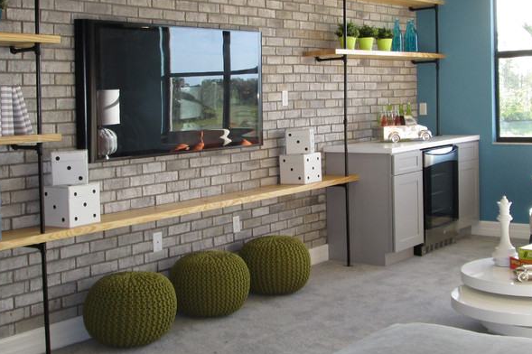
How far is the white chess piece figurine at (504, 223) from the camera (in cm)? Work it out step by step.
Endpoints: (505, 195), (498, 266)
Real size ≈ 37.9 cm
Apparent size = √((505 - 498)² + (266 - 195)²) = 71 px
Focal length ≈ 740 px
Depth = focal length · real size / apparent size = 740 · 37.9 / 71 = 395.0 cm
